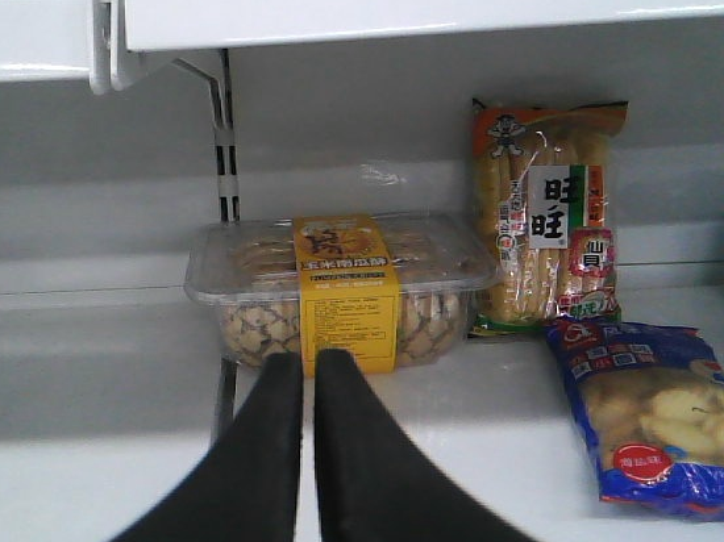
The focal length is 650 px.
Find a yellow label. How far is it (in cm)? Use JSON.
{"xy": [344, 292], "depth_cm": 46.0}
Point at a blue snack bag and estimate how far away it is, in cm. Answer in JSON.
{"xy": [652, 416], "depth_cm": 39.9}
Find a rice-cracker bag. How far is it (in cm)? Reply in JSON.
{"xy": [546, 212], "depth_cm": 53.5}
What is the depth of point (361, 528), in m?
0.065
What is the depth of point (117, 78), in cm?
21.1
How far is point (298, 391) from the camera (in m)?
0.100
